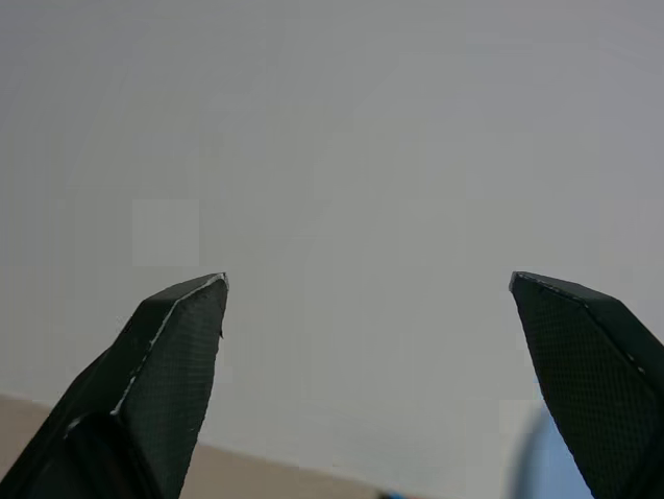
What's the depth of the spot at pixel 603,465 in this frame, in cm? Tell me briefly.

Close to 7.0 centimetres.

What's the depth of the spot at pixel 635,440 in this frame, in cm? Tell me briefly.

Close to 6.3 centimetres.

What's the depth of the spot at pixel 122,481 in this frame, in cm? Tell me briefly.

Close to 6.1 centimetres.

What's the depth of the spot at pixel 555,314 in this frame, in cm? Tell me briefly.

Close to 8.4 centimetres.

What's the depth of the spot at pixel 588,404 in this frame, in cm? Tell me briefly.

Close to 7.4 centimetres.

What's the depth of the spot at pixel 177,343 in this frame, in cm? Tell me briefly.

Close to 7.3 centimetres.

